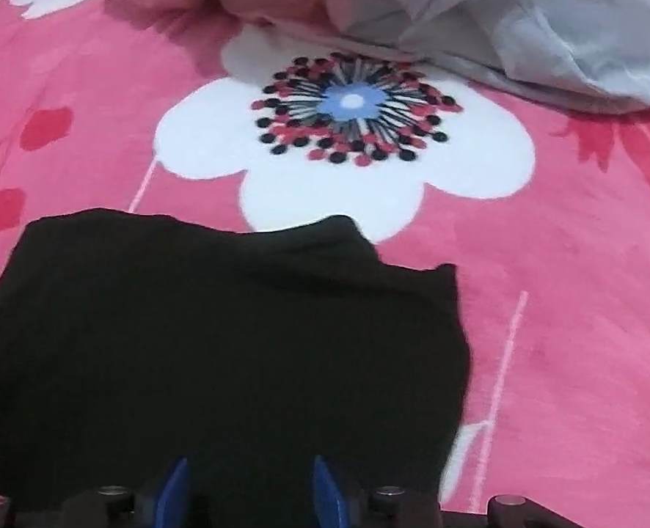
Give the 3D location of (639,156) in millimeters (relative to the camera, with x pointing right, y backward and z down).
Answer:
(213, -324, -78)

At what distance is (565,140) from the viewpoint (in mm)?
329

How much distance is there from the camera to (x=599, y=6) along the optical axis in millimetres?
319

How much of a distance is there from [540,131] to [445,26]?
0.093 m

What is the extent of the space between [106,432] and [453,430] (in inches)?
5.34

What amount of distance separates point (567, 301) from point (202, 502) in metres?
0.190

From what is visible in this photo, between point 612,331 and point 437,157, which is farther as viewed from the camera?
point 437,157

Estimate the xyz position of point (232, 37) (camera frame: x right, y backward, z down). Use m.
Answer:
(-0.068, -0.412, -0.184)

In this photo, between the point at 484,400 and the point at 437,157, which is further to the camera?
the point at 437,157

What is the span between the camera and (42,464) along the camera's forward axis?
189 mm

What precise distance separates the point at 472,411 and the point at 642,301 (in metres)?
0.119

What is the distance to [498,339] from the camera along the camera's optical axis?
0.777 feet

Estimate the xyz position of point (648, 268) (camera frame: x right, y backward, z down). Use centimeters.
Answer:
(17.8, -26.5, -0.3)

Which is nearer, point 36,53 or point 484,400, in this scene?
point 484,400

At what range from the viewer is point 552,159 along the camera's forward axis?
0.317 m

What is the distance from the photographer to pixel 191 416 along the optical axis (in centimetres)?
20.3

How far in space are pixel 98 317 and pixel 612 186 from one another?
297 millimetres

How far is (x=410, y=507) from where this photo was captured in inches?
3.46

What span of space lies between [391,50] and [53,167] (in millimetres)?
248

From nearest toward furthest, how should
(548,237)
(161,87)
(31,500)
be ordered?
(31,500)
(548,237)
(161,87)

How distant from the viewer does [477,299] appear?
0.251m

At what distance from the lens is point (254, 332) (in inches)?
8.86

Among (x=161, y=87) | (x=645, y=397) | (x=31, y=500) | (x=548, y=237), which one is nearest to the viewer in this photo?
(x=31, y=500)
